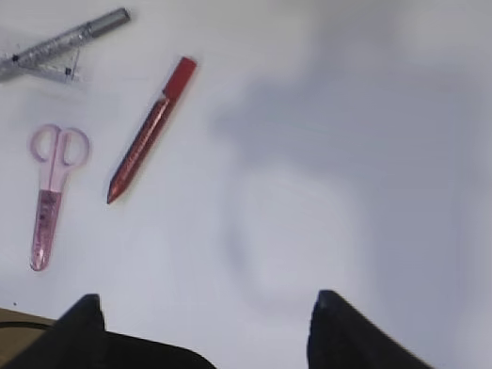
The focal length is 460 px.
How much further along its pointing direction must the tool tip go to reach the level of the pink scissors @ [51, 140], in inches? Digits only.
10.9
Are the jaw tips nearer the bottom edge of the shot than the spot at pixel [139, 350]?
No
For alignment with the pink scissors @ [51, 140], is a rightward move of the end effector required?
No
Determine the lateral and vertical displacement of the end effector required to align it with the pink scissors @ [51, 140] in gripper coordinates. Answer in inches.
4.8 left and 1.4 down
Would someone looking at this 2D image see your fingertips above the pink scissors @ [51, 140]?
No
